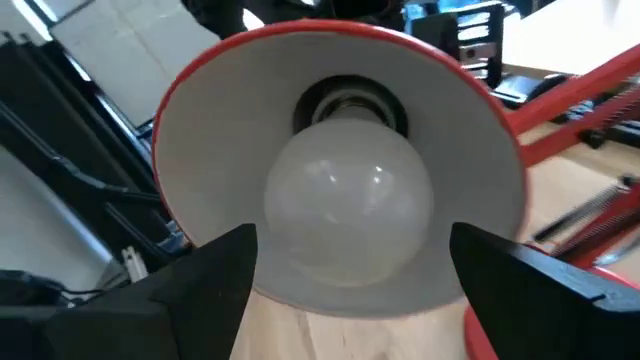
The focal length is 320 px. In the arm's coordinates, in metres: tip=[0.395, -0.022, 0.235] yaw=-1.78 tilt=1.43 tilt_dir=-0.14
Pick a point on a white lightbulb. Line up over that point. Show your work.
White lightbulb: at (349, 209)
Where the gripper would land: (355, 235)
Offset right in the image ≈ 0.004 m
Offset up in the image ≈ -0.003 m
Image right, in the arm's axes = (cos(yaw), sin(yaw)) = (cos(-1.78), sin(-1.78)) = (-0.208, -0.978)
Image up, in the arm's axes = (-sin(yaw), cos(yaw)) = (0.978, -0.208)
Move = offset right × image right + offset up × image up = 0.004 × (-0.208, -0.978) + (-0.003) × (0.978, -0.208) = (-0.004, -0.003) m
New position = tip + move = (0.395, -0.022) + (-0.004, -0.003) = (0.391, -0.025) m
Distance to move = √((-0.004)² + (-0.003)²) = 0.005 m
Lined up before moving (within 0.02 m)? 0.005 < 0.02, so yes
